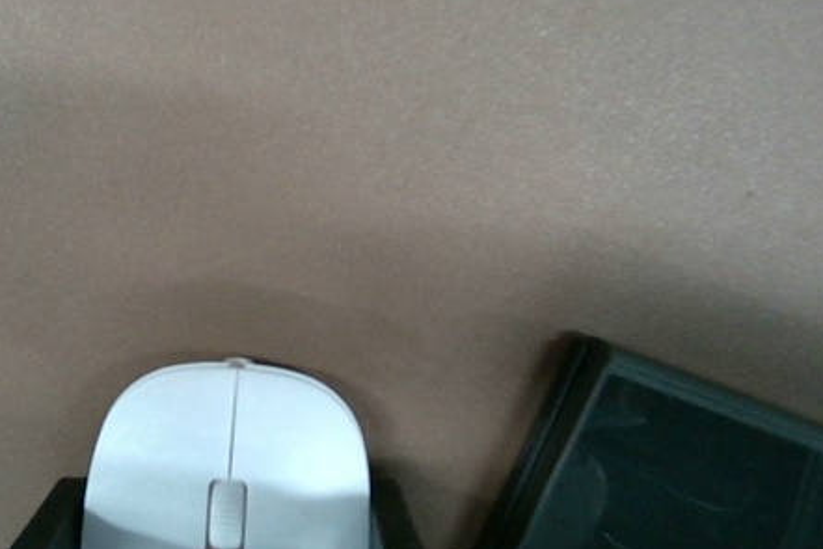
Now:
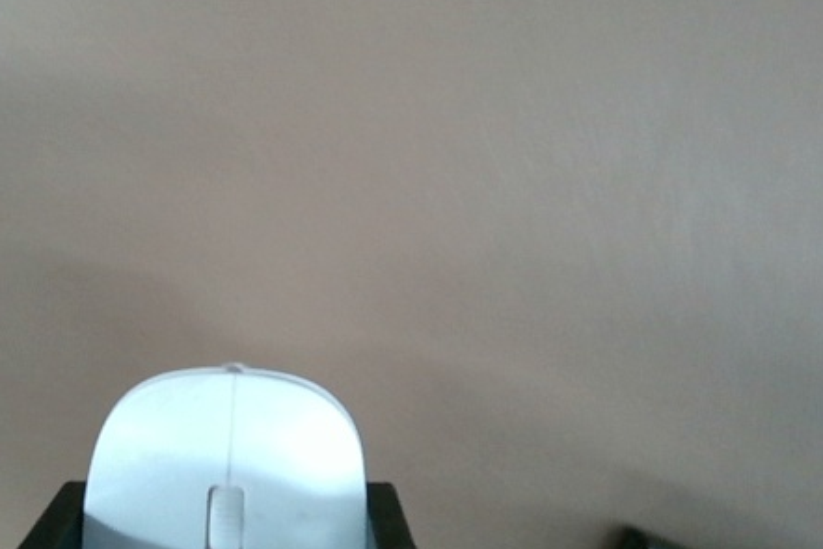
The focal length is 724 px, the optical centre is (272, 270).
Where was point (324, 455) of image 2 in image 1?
moved
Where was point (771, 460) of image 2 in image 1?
[812, 204]
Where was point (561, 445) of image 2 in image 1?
[456, 196]
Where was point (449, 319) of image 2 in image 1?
out of view
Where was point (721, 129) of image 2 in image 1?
out of view
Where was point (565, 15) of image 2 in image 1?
out of view
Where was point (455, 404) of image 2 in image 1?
[268, 130]
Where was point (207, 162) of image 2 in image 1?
out of view
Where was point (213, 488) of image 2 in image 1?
moved
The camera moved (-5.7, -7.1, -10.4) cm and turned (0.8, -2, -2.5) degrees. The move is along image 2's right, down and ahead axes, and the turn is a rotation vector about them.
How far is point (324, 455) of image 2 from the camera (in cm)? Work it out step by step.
In image 1: it moved, so can't triangulate
Depth ≈ 14.4 cm
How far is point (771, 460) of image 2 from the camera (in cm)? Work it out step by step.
In image 1: (812, 204)
Lens distortion: small
With the camera's turn undone = (812, 204) rotated by (-0.8, 2, 2.5) degrees = (854, 237)
Disparity in y = 237 - 460 = -223 px
Pixels from centre = 237 - 270 = -33 px
Depth = (focal length * move down - pixels from centre * move ahead) / disparity = (724 * (-7.1) - (-33) * (-10.4)) / (-223) = (-5140.4 - 343.2) / (-223) = -5483.6 / (-223) = 24.6 cm
